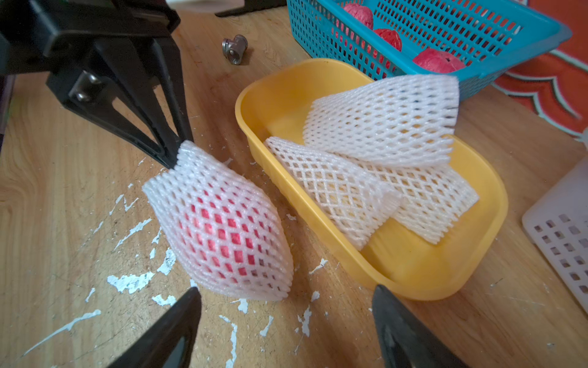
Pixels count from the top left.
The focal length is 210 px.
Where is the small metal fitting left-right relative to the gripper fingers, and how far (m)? Left by 0.091 m.
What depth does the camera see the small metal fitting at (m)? About 0.345 m.
